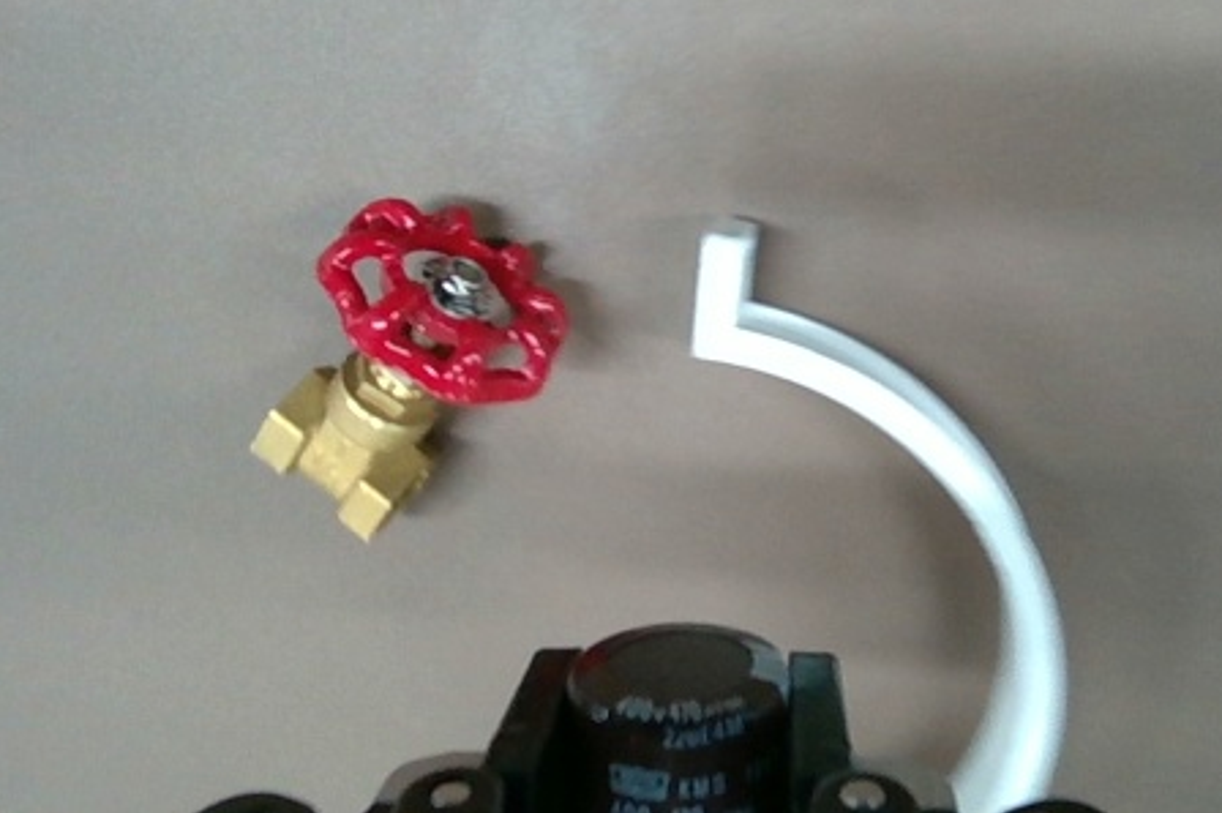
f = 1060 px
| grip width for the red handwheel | 46 mm |
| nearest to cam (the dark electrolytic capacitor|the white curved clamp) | the dark electrolytic capacitor |
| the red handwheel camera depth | 205 mm |
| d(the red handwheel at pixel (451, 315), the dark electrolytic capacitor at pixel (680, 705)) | 104 mm |
